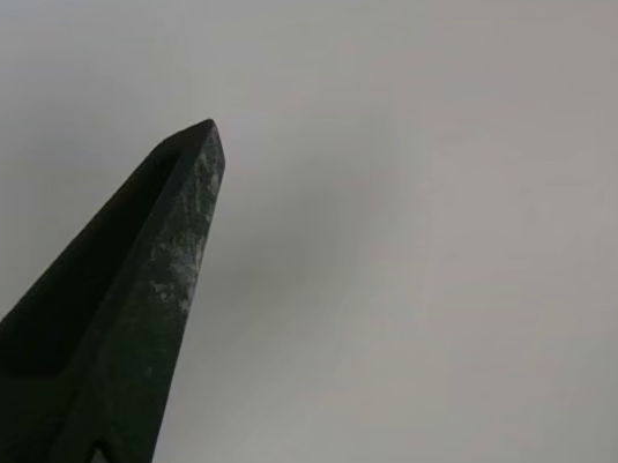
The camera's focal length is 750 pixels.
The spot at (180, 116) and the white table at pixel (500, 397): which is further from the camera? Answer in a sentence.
Between the spot at (180, 116) and the white table at pixel (500, 397), the more distant from the lens is the spot at (180, 116).
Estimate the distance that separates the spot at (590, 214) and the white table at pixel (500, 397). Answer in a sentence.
Measured in 3D, the distance from the spot at (590, 214) to the white table at pixel (500, 397) is 84 millimeters.
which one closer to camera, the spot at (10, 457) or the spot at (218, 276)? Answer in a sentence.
Comparing how far the spot at (10, 457) and the spot at (218, 276) are from the camera, the nearer is the spot at (10, 457).
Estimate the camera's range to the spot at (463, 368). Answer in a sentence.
The image puts the spot at (463, 368) at a depth of 301 millimeters.
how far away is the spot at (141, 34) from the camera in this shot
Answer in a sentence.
Looking through the camera, the spot at (141, 34) is about 361 millimeters away.
